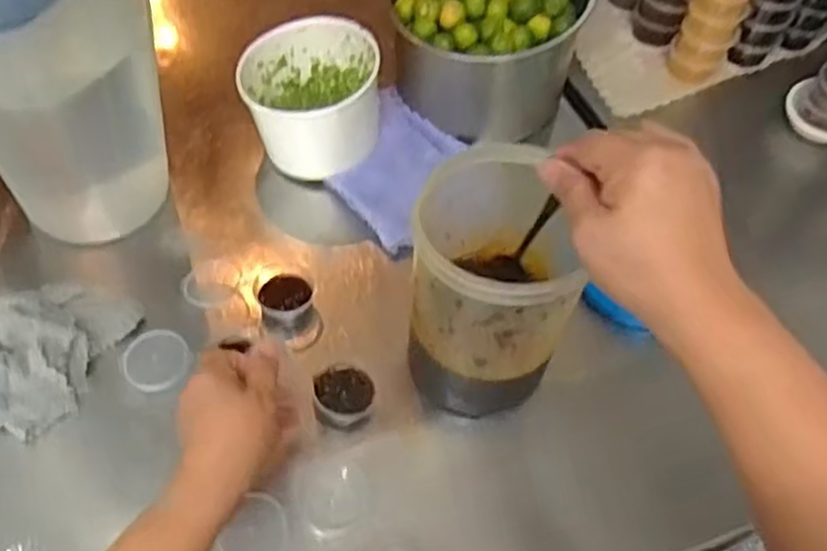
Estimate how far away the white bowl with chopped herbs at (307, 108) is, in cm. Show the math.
Opposite edges: (309, 16), (309, 181)
Physical size ~ 14.9 cm
Size in pixels = 181 - 16 = 165 px
Focal length ~ 750 px
Distance = focal length * physical size / size in pixels = 750 * 14.9 / 165 = 67.7 cm
